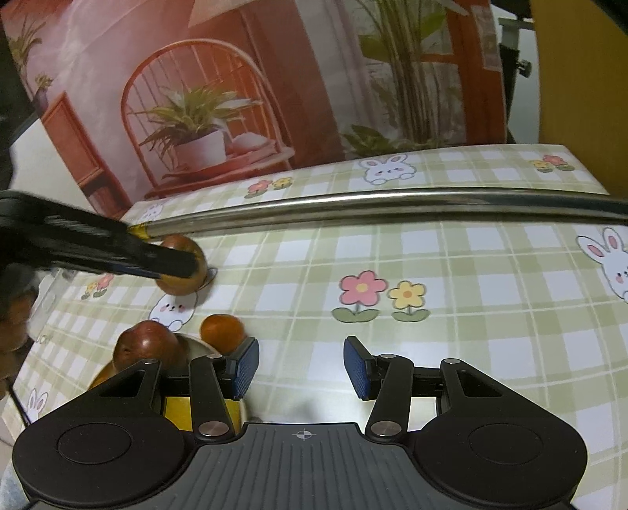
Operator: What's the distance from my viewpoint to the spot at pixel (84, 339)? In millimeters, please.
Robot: 326
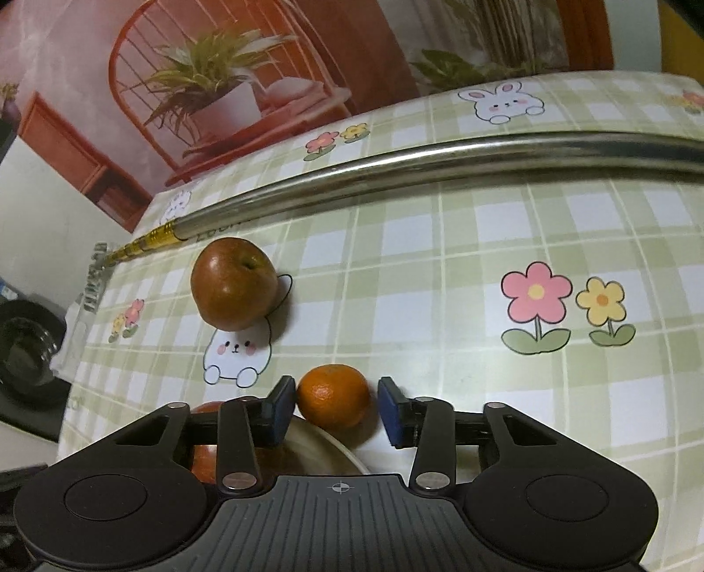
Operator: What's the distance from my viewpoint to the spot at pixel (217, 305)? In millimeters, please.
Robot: 207
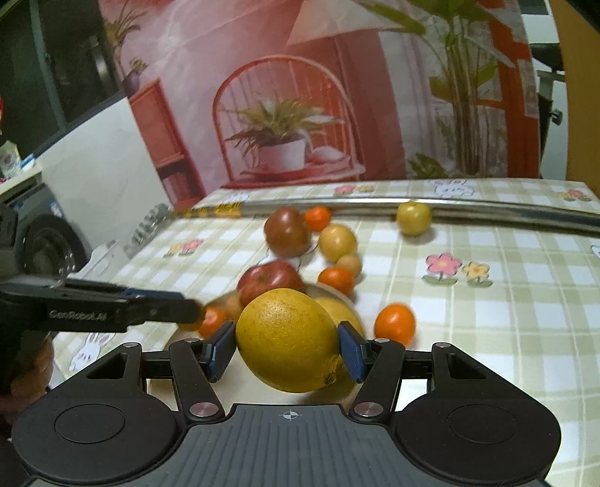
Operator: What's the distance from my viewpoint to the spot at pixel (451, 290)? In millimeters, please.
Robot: 246
